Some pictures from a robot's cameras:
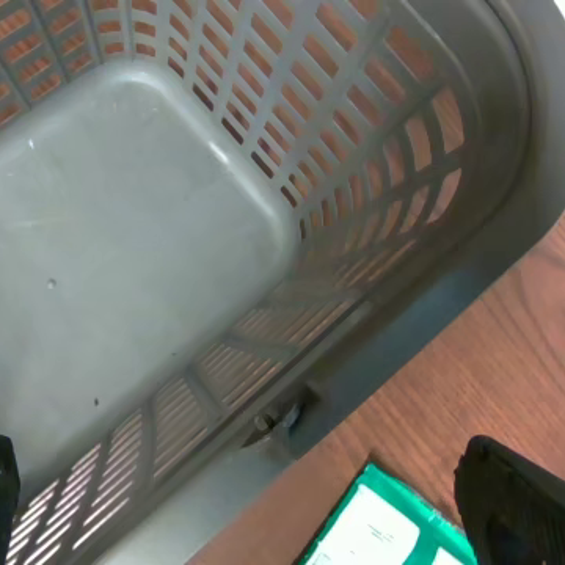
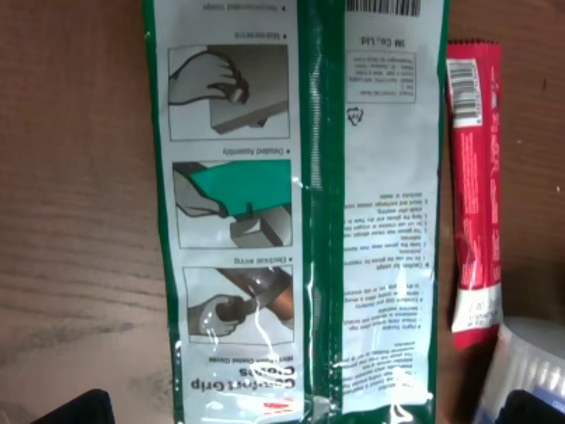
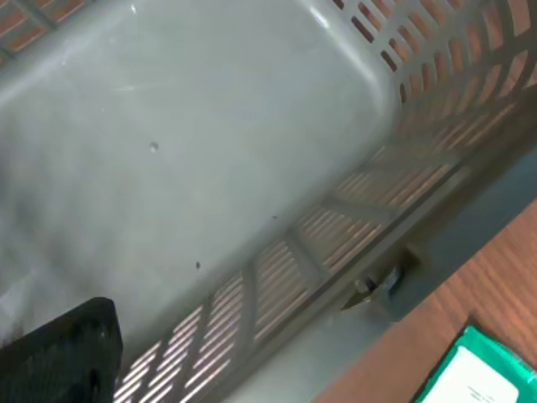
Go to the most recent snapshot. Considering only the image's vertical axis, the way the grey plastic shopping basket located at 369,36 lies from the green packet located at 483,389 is up.
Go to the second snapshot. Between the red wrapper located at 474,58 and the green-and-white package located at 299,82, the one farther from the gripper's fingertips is the red wrapper.
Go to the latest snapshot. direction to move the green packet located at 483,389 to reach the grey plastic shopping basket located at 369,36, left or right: left
